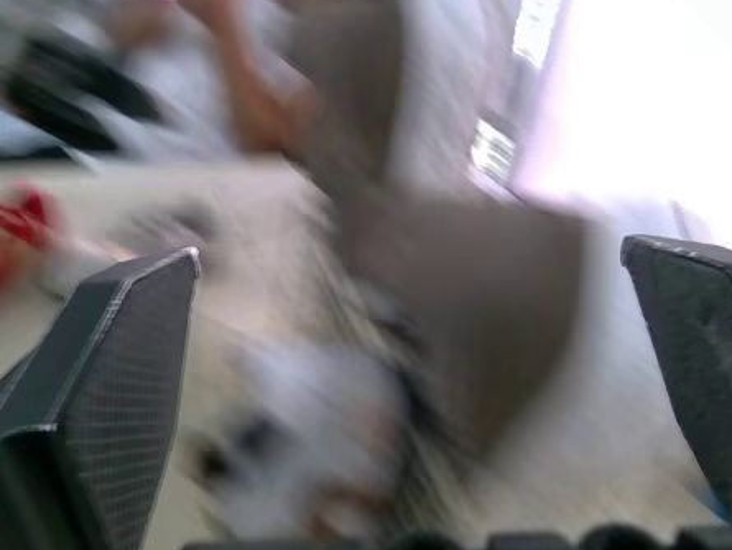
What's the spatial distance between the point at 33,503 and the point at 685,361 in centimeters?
7.8 cm
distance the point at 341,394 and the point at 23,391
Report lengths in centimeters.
17.4 cm
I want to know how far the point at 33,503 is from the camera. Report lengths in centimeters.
6.3 cm
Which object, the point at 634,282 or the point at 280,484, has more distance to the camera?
the point at 280,484
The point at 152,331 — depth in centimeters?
8.3 cm
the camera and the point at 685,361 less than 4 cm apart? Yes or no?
no
